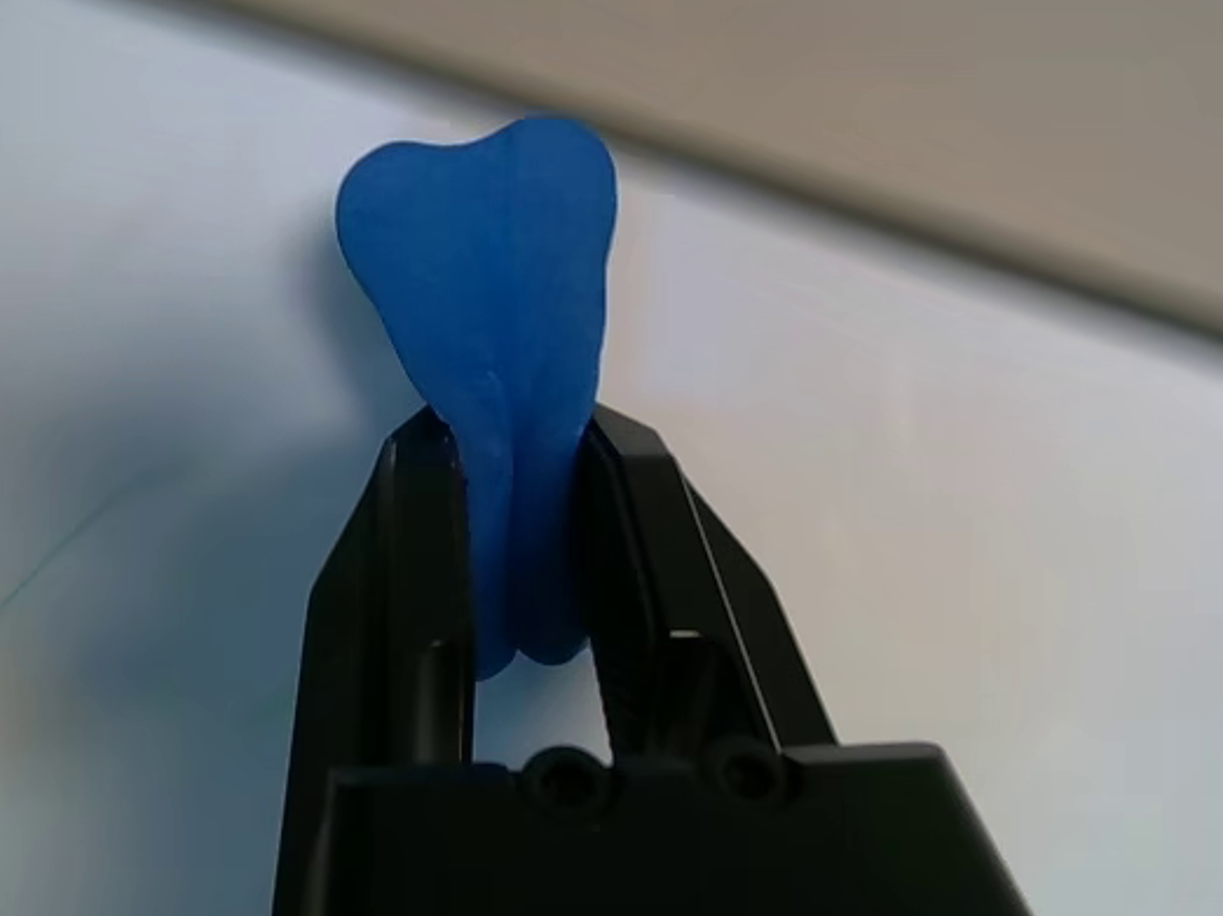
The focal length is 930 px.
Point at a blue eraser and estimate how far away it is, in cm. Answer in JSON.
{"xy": [474, 242], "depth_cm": 11.9}
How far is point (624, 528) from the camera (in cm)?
9.9
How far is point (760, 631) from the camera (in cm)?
8.6
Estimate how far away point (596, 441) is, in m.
0.118
